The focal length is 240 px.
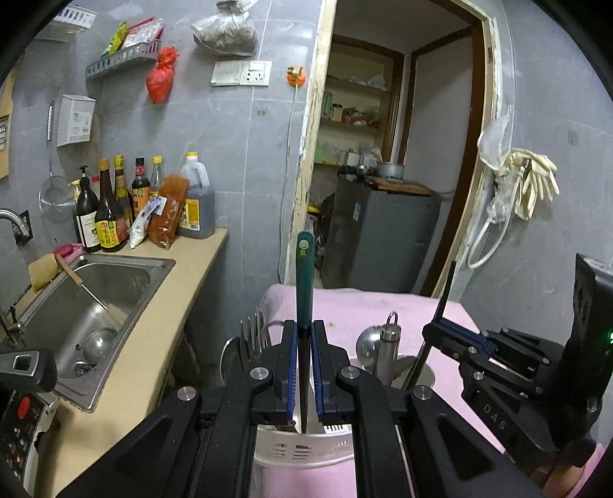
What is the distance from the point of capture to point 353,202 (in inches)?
49.48

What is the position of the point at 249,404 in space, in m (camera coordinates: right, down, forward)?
(-0.016, 0.042, 0.063)

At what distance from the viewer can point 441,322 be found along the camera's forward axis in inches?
6.39

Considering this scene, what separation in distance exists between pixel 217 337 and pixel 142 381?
0.753 metres

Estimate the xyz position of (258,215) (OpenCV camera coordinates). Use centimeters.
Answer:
(-14.4, -16.4, 73.0)

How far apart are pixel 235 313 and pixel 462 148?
1410 millimetres

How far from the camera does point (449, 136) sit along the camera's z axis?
3.407ft

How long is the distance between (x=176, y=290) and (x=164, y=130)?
1.691 feet

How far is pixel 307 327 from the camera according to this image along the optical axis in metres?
0.110

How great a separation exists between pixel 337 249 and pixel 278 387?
4.838 ft

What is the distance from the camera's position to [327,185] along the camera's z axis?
197.5 centimetres

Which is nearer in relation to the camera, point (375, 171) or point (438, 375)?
point (438, 375)

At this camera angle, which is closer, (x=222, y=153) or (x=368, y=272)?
(x=222, y=153)

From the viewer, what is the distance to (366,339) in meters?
0.219

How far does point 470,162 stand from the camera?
28.95 inches

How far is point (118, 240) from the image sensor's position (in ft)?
1.685

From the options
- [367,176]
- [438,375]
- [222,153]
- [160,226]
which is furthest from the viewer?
[367,176]

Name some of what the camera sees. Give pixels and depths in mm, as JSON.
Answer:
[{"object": "teal-handled utensil", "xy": [305, 276], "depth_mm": 103}, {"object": "round steel ladle bowl", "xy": [369, 346], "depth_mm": 214}, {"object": "white slotted holder", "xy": [302, 448], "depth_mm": 158}]
